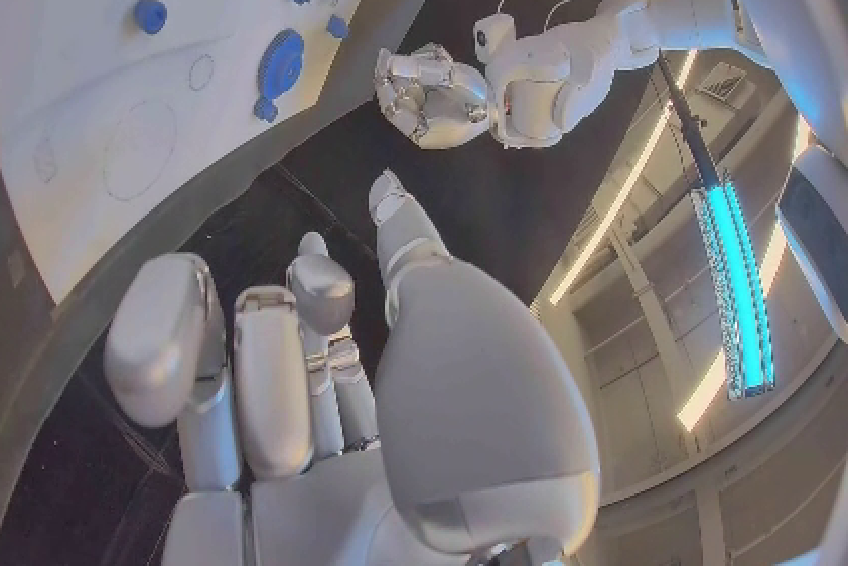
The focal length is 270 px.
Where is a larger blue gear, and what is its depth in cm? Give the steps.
Pixel: (280, 65)
Edges: (266, 95), (296, 33)
Apparent size = √((296 − 266)² + (95 − 33)²) = 69 px
Real size ≈ 5.7 cm
Depth = focal length × real size / apparent size = 270 × 5.7 / 69 = 22.3 cm
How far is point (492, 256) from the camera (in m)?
1.167
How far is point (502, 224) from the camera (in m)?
1.121
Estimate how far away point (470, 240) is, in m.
1.128
